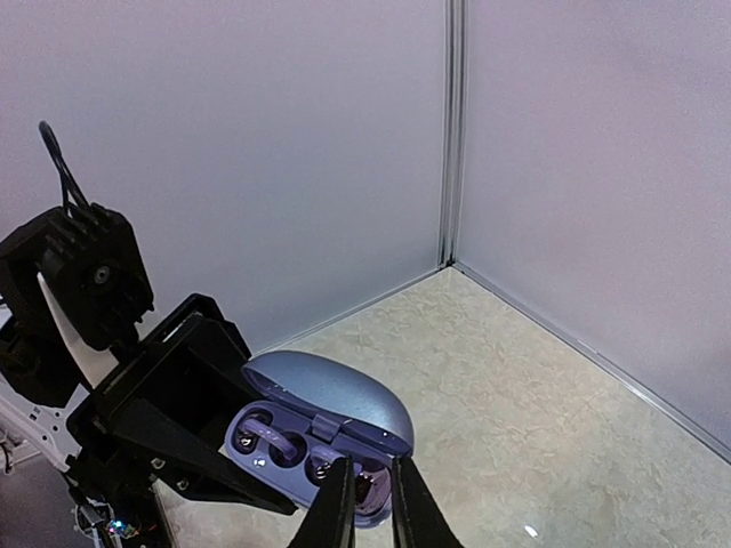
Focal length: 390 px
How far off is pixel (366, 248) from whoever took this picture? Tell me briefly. 761 mm.
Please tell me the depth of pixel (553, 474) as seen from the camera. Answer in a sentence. It's roughly 447 mm from the lens.
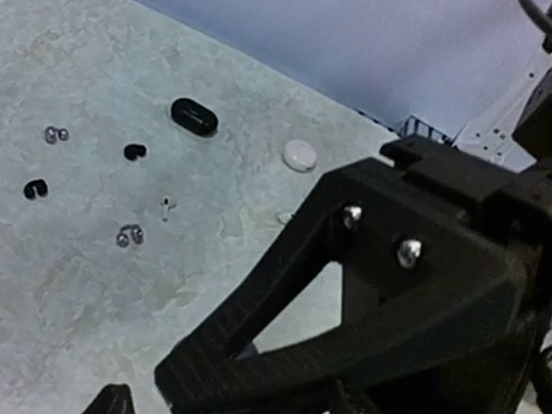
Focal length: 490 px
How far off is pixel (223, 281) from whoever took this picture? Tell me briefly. 527 mm.
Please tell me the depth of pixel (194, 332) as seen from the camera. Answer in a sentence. It's roughly 111 mm from the lens.
